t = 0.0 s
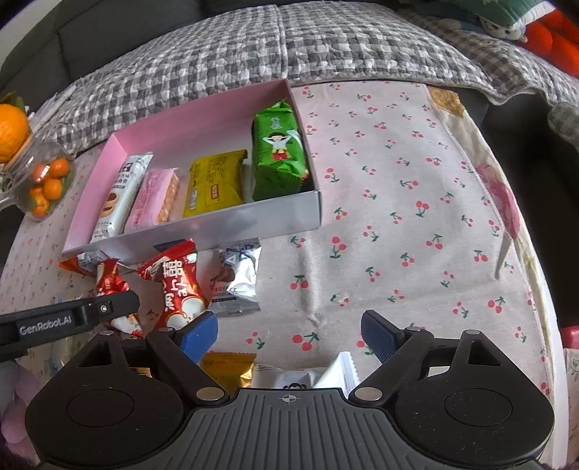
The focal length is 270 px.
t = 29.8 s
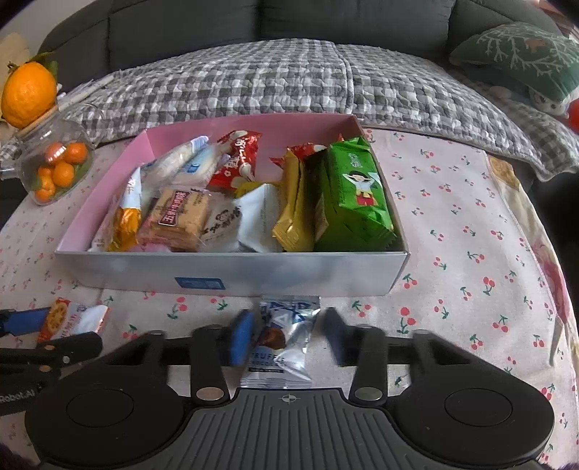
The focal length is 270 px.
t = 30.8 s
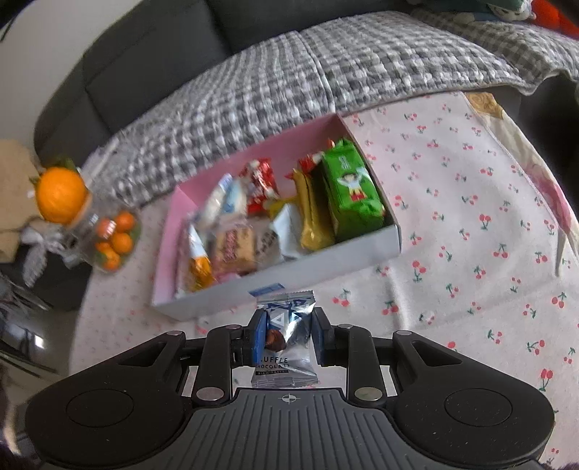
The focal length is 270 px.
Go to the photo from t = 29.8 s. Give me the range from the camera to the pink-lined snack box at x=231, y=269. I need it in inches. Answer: 6.0in
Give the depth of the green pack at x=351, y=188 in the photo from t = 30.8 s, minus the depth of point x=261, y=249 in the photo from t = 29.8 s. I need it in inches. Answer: 2.7in
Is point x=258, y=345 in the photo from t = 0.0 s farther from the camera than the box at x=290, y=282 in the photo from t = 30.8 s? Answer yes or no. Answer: no
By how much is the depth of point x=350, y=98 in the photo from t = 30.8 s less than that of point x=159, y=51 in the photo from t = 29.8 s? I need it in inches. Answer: 11.6in
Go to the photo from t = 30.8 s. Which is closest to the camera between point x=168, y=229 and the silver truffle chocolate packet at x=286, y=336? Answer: the silver truffle chocolate packet at x=286, y=336
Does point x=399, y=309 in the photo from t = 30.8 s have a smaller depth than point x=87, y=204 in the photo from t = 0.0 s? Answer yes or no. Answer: yes
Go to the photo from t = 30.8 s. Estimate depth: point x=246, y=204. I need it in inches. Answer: 12.2in
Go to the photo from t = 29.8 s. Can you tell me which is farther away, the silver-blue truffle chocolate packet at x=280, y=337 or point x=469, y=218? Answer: point x=469, y=218
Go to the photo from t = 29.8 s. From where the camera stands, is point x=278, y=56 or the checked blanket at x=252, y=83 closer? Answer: the checked blanket at x=252, y=83
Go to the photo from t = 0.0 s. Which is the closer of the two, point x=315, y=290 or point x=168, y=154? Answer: point x=315, y=290
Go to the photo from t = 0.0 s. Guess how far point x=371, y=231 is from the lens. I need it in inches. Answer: 8.4in
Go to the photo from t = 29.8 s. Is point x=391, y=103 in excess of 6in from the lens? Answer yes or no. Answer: yes
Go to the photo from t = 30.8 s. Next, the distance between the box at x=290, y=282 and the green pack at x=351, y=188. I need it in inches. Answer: 3.8in
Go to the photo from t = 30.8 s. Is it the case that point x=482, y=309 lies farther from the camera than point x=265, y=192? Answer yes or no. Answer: no
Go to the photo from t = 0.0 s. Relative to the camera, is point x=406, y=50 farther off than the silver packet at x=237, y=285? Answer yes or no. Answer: yes
